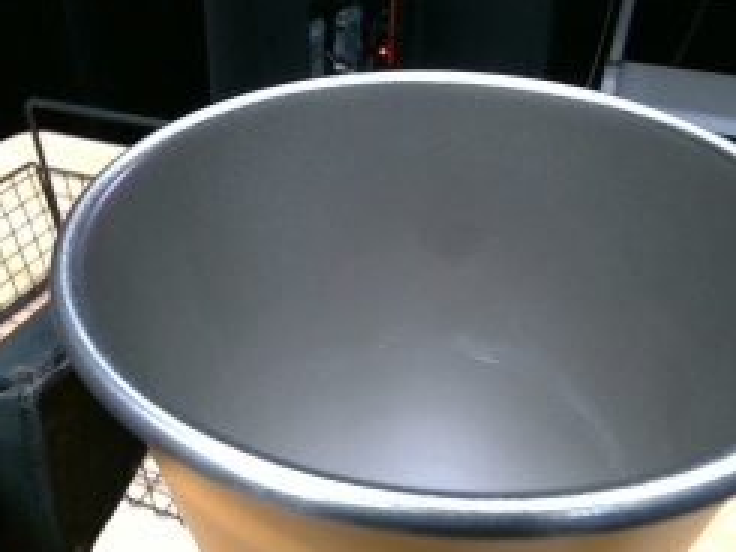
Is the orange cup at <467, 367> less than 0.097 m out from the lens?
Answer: No
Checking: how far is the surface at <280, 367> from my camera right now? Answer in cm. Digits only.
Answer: 11.8
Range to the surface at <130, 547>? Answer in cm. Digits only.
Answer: 27.2
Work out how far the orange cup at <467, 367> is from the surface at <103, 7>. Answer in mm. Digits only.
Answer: 1557
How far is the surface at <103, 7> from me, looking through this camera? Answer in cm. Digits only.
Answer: 142.8
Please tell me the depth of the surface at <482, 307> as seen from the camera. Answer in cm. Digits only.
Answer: 12.6
